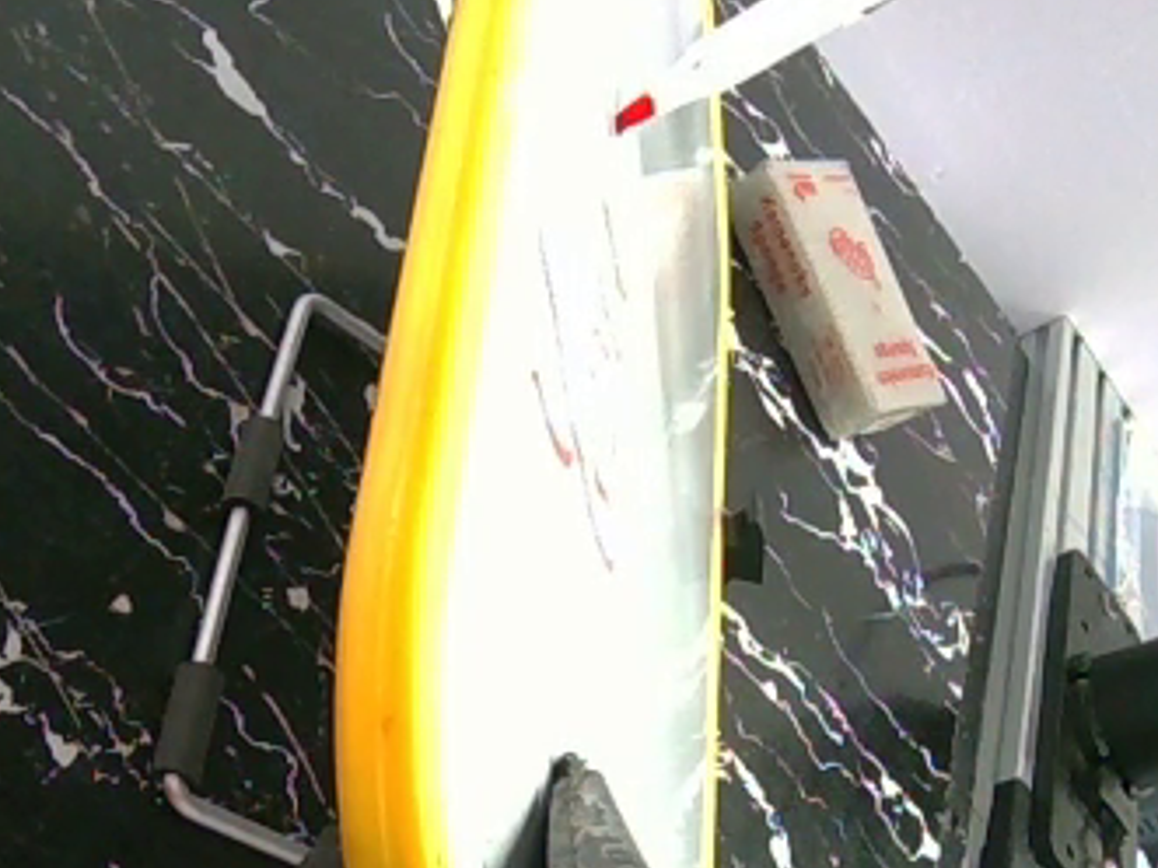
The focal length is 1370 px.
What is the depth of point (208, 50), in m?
0.37
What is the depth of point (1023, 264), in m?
0.81
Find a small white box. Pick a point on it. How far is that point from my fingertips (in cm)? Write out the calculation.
Where the fingertips would meet: pixel (470, 806), depth ≈ 14.9 cm
Small white box: pixel (806, 229), depth ≈ 54.7 cm
Ahead = object depth - fingertip depth = 54.7 - 14.9 = 39.8 cm
Right of the fingertips ≈ 13.0 cm
Down from the fingertips ≈ -18.0 cm
Distance = √(ahead² + right² + down²) = √(39.8² + 13.0² + (-18.0)²) = 45.6 cm
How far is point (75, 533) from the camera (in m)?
0.29
